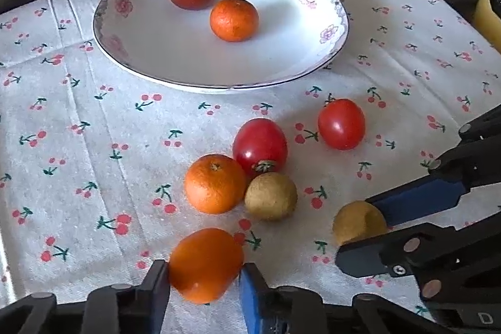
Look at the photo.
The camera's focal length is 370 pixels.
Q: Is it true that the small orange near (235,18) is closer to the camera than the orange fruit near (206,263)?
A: No
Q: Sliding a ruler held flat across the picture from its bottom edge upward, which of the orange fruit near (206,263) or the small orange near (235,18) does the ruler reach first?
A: The orange fruit
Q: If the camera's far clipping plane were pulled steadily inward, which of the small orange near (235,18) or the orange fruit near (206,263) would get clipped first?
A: The small orange
